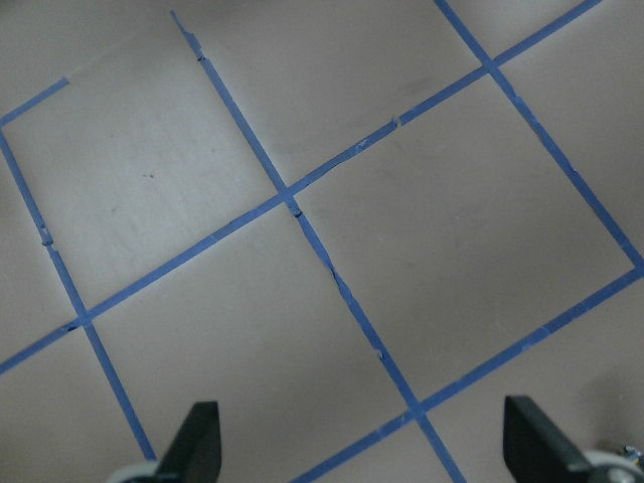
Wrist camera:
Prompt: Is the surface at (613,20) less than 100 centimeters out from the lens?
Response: yes

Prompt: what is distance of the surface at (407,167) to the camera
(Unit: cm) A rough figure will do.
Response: 46 centimeters

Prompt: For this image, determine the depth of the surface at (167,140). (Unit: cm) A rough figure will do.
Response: 50 centimeters

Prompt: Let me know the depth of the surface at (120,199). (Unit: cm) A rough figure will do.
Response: 49 centimeters

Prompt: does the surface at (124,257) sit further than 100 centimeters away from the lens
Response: no

